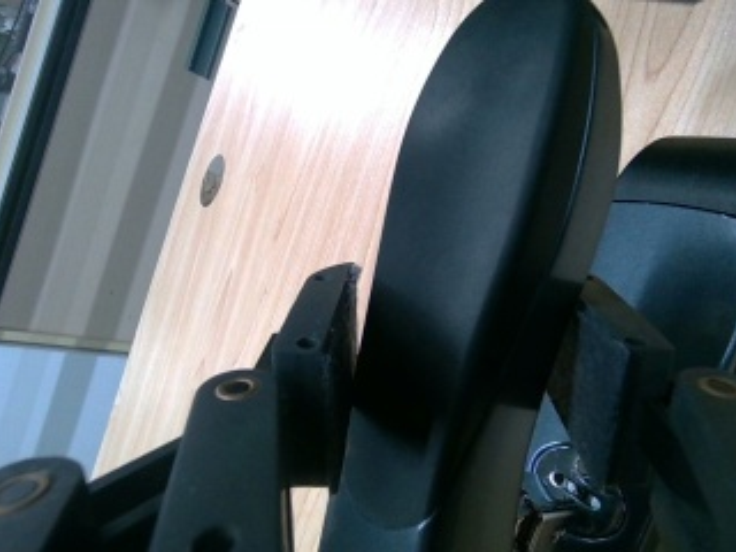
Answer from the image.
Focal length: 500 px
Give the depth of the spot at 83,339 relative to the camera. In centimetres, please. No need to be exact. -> Roughly 139 cm.
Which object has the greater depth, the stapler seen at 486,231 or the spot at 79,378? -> the spot at 79,378
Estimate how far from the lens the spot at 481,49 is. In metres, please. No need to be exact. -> The camera is 0.07 m from the spot at 481,49.
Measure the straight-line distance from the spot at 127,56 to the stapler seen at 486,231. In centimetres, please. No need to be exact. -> Estimated: 153 cm.
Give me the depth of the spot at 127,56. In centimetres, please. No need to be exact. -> Roughly 133 cm.
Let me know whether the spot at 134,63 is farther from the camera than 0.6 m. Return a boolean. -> true
